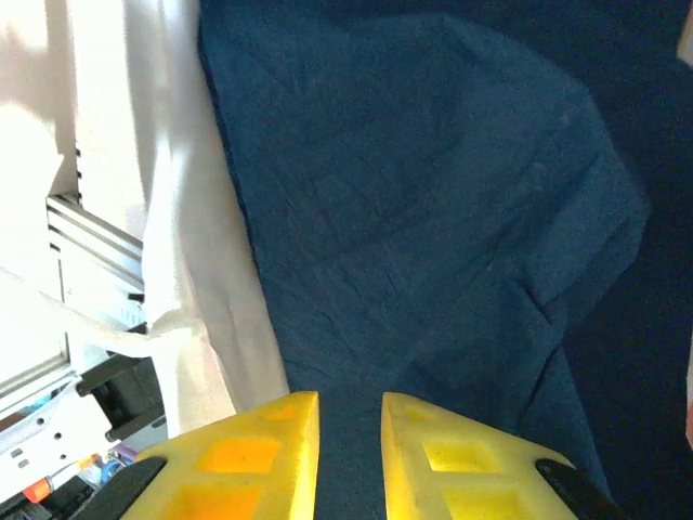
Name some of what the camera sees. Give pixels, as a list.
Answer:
- blue sheet (433, 217)

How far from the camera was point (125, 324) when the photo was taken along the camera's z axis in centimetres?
58.2

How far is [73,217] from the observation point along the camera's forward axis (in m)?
0.55

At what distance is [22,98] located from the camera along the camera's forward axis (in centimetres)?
50.1

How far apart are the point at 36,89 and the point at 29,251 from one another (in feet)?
0.71

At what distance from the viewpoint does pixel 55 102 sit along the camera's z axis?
0.52 meters

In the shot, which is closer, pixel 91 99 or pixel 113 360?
pixel 113 360

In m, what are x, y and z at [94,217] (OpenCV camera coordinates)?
(-0.320, -0.055, 0.541)

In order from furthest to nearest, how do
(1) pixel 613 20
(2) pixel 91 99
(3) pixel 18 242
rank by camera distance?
(3) pixel 18 242, (2) pixel 91 99, (1) pixel 613 20

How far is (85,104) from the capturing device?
18.65 inches

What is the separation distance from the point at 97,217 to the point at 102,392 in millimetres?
267

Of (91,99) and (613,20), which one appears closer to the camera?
(613,20)

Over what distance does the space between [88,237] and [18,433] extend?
281mm

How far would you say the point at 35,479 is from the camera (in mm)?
344

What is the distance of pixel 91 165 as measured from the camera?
505mm

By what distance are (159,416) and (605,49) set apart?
40.6 centimetres

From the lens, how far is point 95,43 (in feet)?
1.43

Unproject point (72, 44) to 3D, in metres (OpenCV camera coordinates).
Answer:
(-0.295, -0.233, 0.456)
